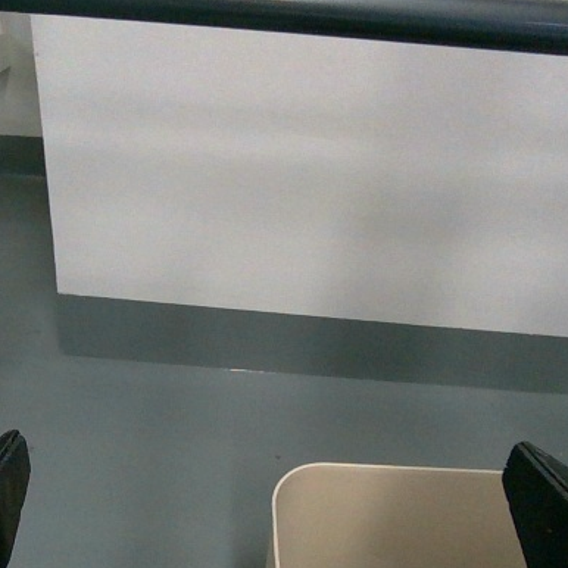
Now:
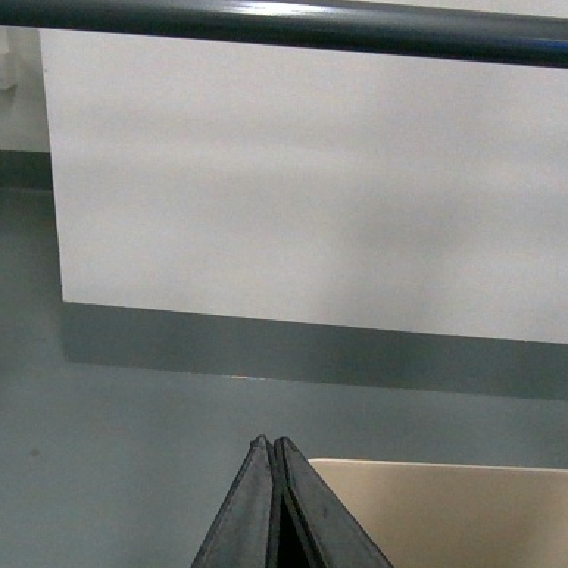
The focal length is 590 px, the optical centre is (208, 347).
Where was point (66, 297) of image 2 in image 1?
[61, 289]
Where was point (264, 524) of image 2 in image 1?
on the gripper
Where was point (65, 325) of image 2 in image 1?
[61, 318]
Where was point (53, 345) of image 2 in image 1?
[48, 337]
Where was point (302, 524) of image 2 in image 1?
on the gripper
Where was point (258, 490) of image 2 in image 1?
on the gripper
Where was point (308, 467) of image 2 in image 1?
on the gripper
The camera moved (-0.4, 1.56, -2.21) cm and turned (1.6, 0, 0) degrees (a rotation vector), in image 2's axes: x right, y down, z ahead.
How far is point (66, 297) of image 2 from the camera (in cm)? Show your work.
Same point in image 1: (61, 289)
Lens distortion: small
Corrected for the turn = (61, 289) rotated by (-1.6, 0, 0) degrees = (61, 306)
Parallax in y = 306 - 297 = 9 px, too small to triangulate
Depth by eye ~ 98.6 cm
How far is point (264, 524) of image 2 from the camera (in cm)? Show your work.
Same point in image 1: it moves with the camera, so can't triangulate
Depth by eye ~ 7.6 cm
